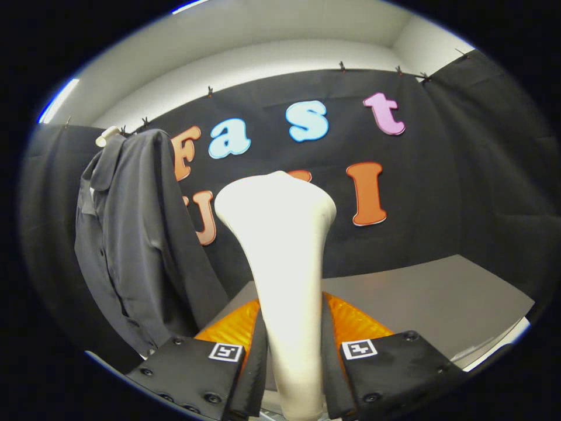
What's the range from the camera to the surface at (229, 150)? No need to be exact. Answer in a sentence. From where the picture was taken, the surface at (229, 150) is about 92 cm away.
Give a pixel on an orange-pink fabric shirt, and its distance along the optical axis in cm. There isn't an orange-pink fabric shirt in this view.
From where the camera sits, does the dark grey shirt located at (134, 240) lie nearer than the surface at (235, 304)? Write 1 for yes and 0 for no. 1
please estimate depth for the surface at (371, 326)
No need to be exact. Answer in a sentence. The camera sees the surface at (371, 326) at a depth of 8 cm.
